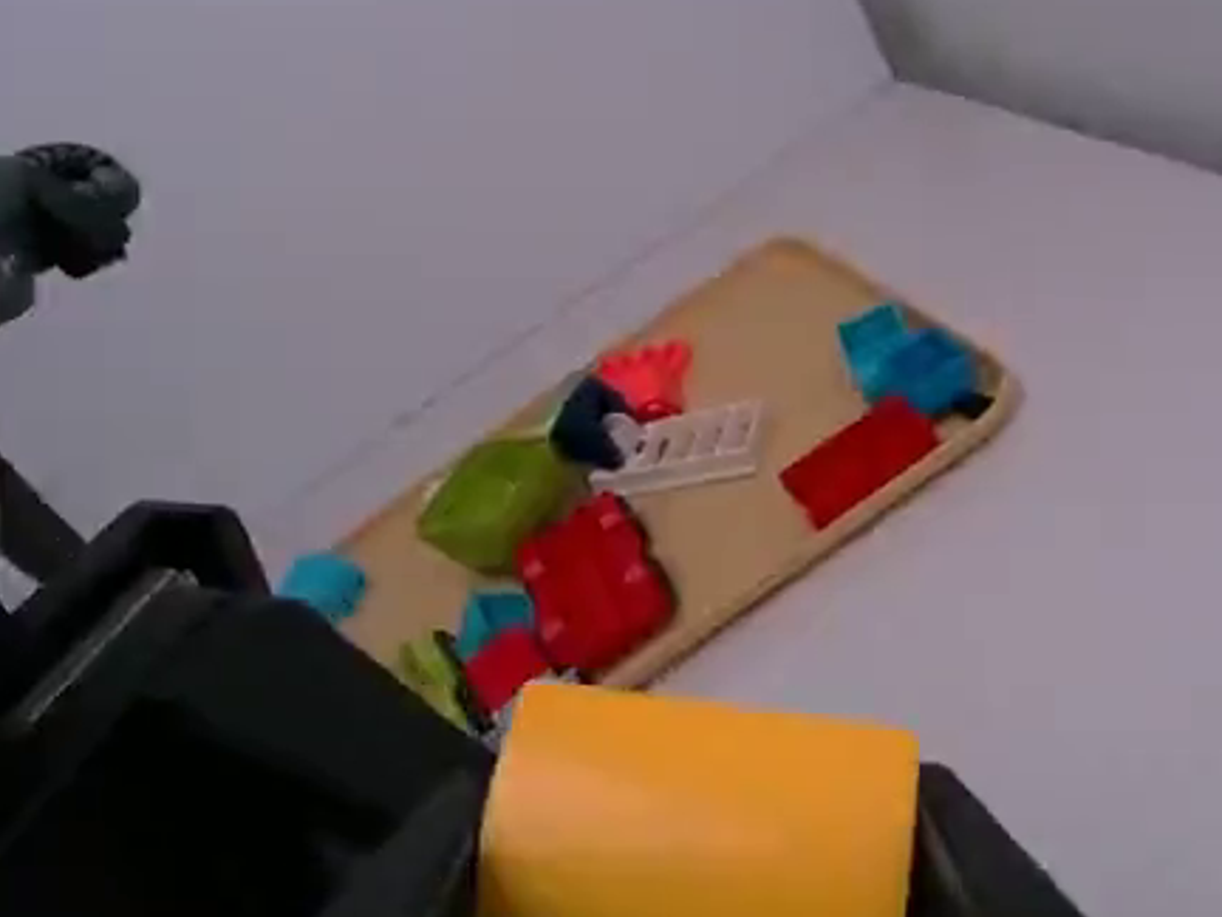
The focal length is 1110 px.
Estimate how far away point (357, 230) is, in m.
0.741
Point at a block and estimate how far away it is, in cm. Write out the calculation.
Pixel: (694, 881)
Endpoints: (480, 884), (903, 914)
Span in the image = sqrt((903 - 480)^2 + (914 - 884)^2) = 424 px
Real span: about 3.0 cm
Depth = focal length * real span / span in the image = 1110 * 3.0 / 424 = 7.9 cm
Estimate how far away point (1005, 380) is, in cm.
48.0
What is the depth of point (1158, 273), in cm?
50.2
